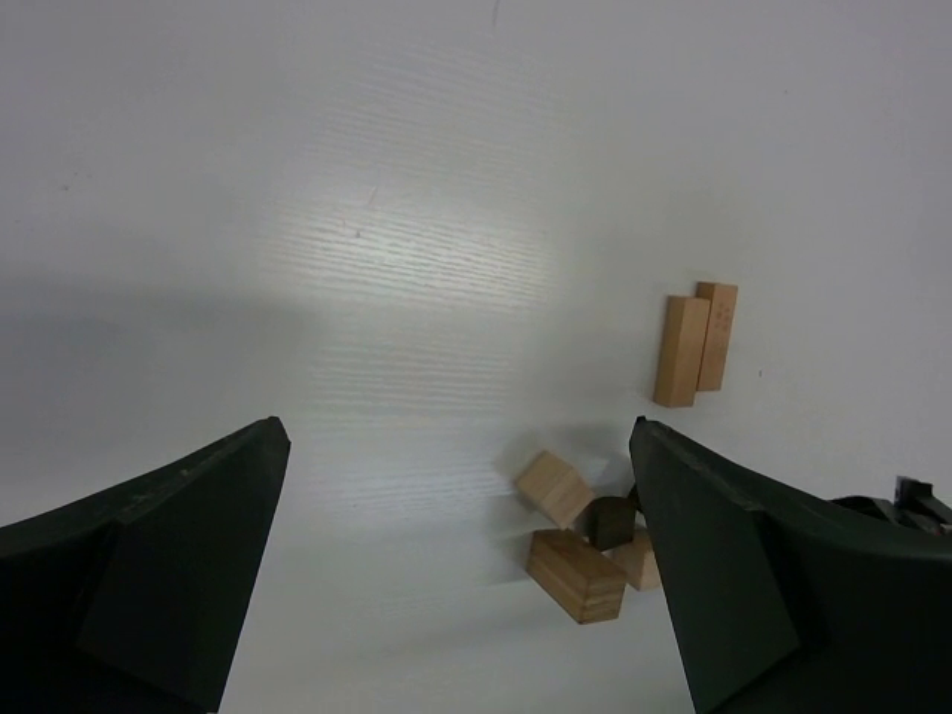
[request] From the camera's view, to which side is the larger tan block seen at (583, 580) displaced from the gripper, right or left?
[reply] right
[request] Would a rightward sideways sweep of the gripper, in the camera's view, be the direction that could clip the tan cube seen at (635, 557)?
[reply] yes
